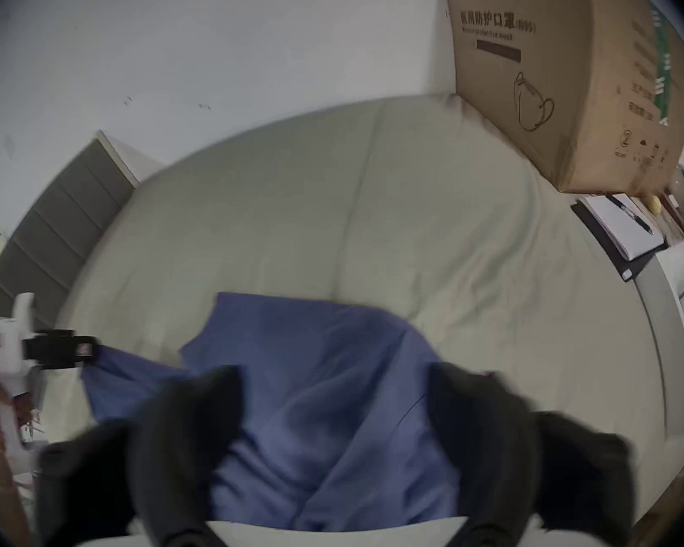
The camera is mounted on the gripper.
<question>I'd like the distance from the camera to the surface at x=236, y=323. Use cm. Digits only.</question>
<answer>27.8</answer>
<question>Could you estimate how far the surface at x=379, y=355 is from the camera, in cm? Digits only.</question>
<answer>22.1</answer>
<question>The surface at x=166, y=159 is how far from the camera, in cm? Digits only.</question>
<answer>82.7</answer>
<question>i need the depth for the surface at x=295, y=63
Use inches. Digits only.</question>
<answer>22.9</answer>
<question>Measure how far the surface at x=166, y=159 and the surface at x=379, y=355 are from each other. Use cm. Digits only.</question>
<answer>119.7</answer>
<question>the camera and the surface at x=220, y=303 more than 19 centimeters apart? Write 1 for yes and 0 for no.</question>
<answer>1</answer>
